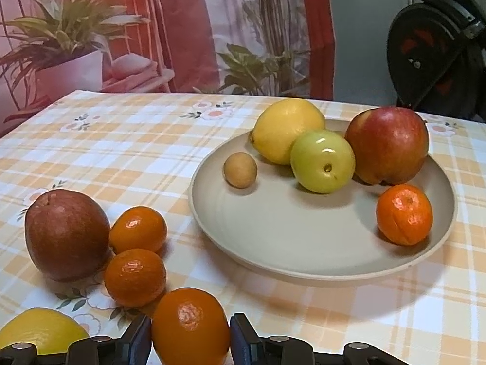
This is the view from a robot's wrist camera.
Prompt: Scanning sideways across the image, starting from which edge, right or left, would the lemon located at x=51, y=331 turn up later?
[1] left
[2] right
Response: 2

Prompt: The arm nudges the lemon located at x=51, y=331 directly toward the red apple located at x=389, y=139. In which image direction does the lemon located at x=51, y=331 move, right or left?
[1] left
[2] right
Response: 2

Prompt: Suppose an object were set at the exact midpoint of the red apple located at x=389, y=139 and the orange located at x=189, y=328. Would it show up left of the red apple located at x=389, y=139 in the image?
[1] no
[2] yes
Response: 2

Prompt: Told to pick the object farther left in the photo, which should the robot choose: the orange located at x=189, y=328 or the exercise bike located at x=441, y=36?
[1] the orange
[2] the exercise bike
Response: 1

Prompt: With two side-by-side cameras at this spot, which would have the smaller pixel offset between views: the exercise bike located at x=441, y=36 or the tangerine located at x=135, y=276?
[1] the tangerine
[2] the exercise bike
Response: 2

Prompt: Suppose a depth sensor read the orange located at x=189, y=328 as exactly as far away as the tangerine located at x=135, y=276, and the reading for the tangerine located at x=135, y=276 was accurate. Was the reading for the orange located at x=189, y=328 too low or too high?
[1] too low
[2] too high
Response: 2

